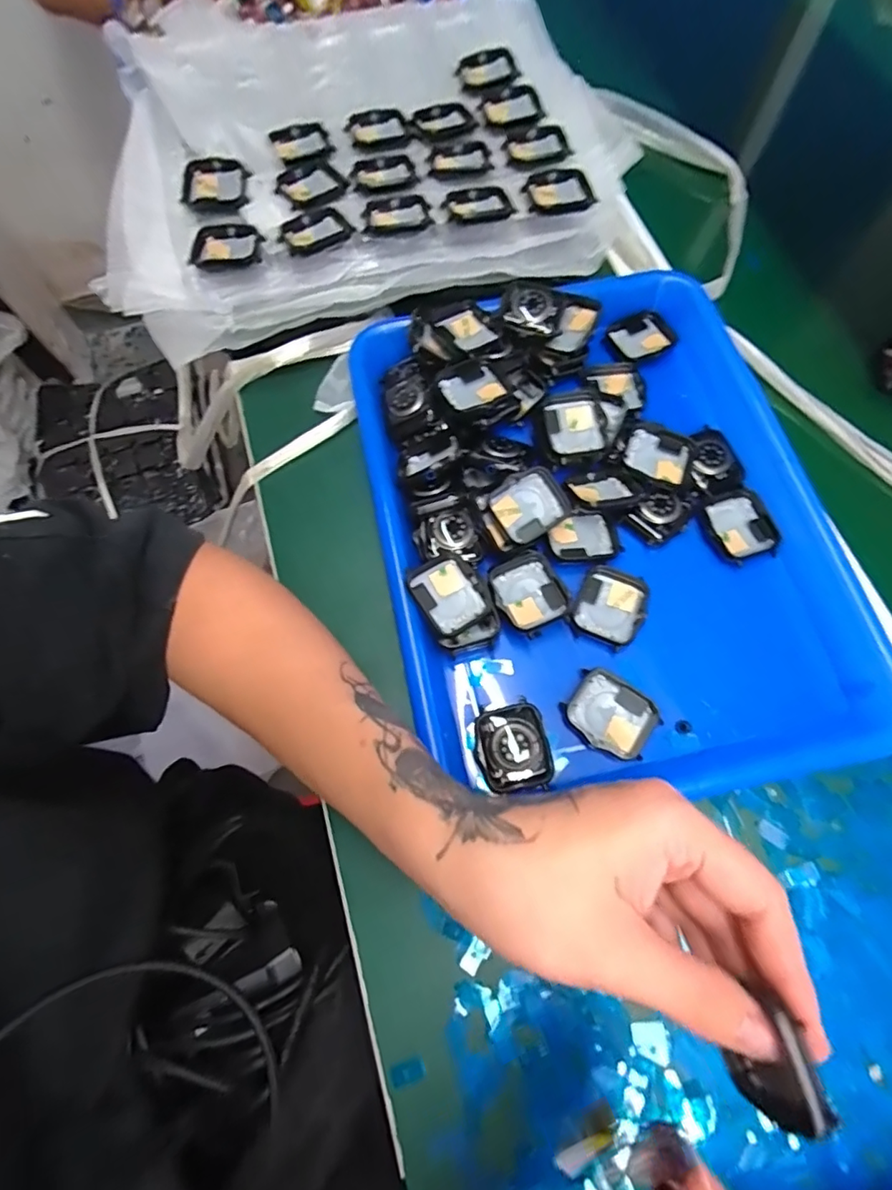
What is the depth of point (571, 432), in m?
0.332
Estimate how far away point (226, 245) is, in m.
0.363
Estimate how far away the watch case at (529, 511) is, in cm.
31.8
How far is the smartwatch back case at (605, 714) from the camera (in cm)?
29.1
